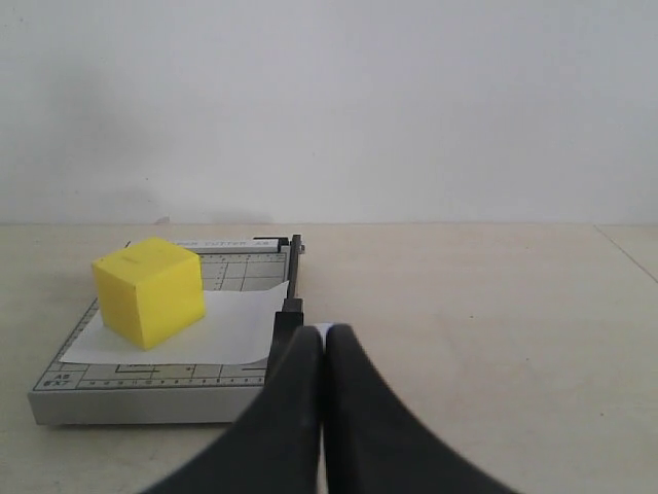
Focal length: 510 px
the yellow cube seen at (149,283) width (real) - 8.7 cm
